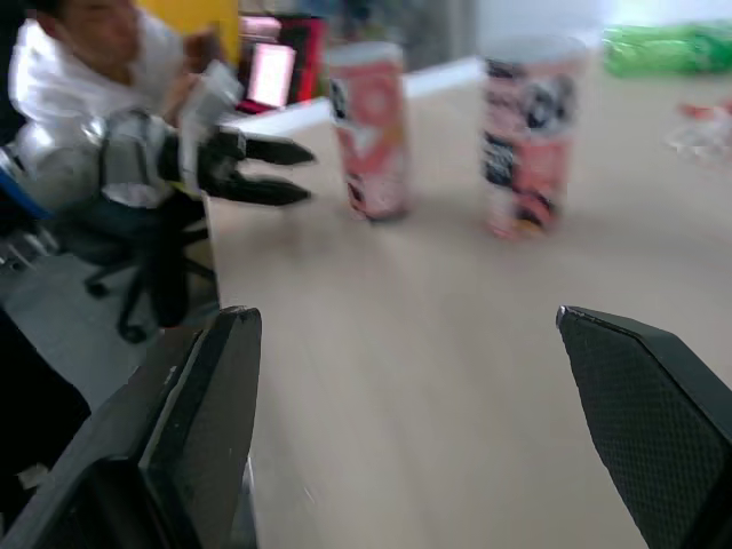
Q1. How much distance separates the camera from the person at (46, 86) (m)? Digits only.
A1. 0.871

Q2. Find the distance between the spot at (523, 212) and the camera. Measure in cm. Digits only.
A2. 36.3

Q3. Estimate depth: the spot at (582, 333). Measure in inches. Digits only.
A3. 3.6

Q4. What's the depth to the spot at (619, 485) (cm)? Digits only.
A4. 7.9

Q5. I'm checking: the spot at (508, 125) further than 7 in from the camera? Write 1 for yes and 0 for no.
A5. 1

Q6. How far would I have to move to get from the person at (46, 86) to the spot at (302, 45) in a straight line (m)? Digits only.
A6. 0.522

